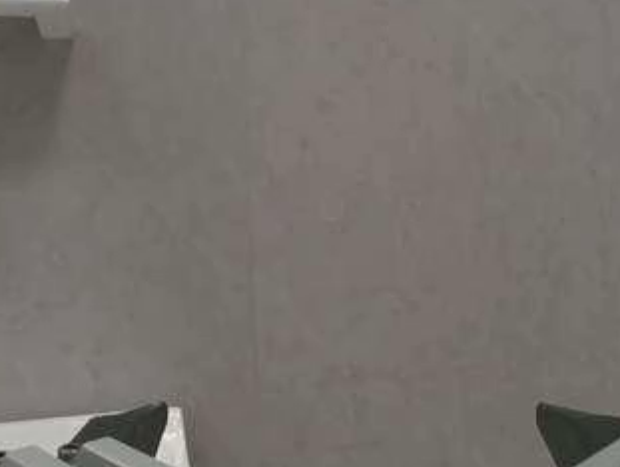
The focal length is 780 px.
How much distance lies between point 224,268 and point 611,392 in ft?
1.593

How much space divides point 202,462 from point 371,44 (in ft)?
1.545

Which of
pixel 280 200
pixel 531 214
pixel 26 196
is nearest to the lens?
pixel 26 196

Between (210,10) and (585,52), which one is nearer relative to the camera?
(210,10)

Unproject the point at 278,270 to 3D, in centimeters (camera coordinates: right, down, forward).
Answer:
(-3.3, 3.9, 81.1)

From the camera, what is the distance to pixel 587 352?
0.905 m

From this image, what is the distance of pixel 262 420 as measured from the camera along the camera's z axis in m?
0.813

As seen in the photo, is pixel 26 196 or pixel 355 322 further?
pixel 355 322

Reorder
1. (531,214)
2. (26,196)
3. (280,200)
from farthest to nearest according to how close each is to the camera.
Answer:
(531,214), (280,200), (26,196)

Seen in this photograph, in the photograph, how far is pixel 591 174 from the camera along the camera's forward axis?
0.898 meters

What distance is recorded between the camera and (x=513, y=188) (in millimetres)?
874

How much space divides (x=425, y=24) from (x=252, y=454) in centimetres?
49.4

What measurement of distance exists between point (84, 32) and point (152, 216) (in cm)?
18.9

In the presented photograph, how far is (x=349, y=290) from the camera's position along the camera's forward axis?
2.727 feet

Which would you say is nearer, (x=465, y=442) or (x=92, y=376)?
(x=92, y=376)

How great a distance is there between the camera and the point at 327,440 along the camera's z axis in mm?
831

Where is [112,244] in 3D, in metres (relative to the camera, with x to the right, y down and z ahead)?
(-0.195, 0.011, 0.768)

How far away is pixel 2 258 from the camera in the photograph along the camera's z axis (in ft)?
2.437

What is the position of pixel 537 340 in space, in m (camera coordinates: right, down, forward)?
(0.261, 0.123, 0.889)

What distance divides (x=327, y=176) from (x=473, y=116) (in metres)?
0.180

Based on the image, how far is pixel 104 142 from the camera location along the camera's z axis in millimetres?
762

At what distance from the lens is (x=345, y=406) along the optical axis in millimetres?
835

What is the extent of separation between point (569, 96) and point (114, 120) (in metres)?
0.506
